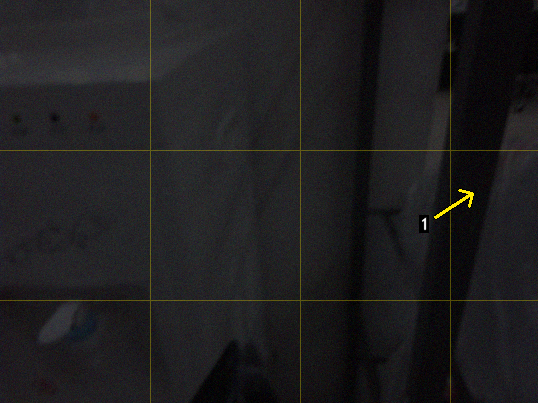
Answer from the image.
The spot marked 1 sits 19 cm from the camera.
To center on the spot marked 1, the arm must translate right.
